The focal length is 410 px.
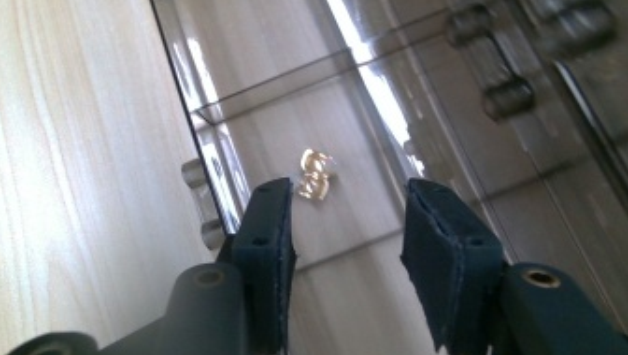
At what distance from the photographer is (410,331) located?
5.96 inches

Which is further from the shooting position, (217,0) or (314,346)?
(217,0)

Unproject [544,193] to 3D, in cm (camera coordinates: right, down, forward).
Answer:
(9.0, 0.6, 15.7)

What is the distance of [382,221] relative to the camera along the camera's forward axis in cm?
16.1

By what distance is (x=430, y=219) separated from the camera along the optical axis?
0.08 metres

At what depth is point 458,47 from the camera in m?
0.17

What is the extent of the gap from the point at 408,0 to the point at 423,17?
0.01 metres

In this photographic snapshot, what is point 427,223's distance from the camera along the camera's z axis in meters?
0.09

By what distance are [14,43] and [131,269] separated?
0.13 metres

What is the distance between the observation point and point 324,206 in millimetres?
164

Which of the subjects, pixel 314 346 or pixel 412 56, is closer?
pixel 314 346

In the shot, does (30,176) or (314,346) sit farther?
(30,176)

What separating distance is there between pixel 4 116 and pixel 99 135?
0.05 metres

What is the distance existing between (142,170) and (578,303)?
16.3cm

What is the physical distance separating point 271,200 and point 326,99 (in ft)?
0.30

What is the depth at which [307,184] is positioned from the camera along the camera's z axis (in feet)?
0.55

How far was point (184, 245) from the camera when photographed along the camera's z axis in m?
0.17

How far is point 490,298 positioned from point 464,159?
9.9 cm

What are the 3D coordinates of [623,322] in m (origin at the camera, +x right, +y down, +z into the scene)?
(0.112, 0.052, 0.145)

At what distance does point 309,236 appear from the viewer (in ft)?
0.53

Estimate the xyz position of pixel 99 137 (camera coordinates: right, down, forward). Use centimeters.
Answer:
(-9.5, -1.8, 18.1)
